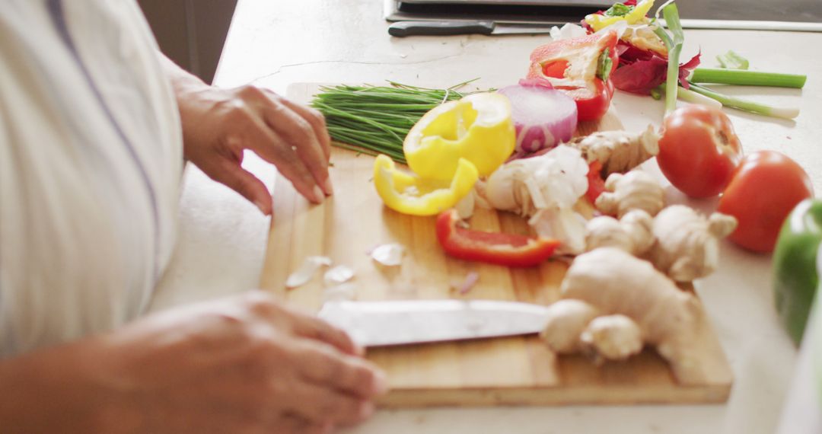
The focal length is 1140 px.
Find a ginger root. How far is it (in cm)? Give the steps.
Position in the image: (645, 308)
Edges: (576, 257), (718, 365)
Size in pixels = √((718 - 576)² + (365 - 257)²) = 178 px
Physical size ≈ 11.9 cm
Depth = focal length × physical size / size in pixels = 1140 × 11.9 / 178 = 76.2 cm
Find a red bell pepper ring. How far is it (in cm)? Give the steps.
Position in the image: (491, 244)
Edges: (437, 233), (550, 256)
Size in pixels = √((550 - 437)² + (256 - 233)²) = 115 px
Physical size ≈ 8.7 cm
Depth = focal length × physical size / size in pixels = 1140 × 8.7 / 115 = 86.2 cm
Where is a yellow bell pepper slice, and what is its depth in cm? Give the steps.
Position in the image: (462, 136)
Edges: (405, 157), (511, 117)
Size in pixels = √((511 - 405)² + (157 - 117)²) = 113 px
Physical size ≈ 9.2 cm
Depth = focal length × physical size / size in pixels = 1140 × 9.2 / 113 = 92.8 cm
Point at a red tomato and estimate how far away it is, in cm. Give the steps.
Position in the image: (763, 197)
Edges: (740, 245), (784, 155)
Size in pixels = √((784 - 740)² + (245 - 155)²) = 100 px
Physical size ≈ 7.7 cm
Depth = focal length × physical size / size in pixels = 1140 × 7.7 / 100 = 87.8 cm
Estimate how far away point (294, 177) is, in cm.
90.4
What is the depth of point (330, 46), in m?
1.232
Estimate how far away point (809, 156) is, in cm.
103.4
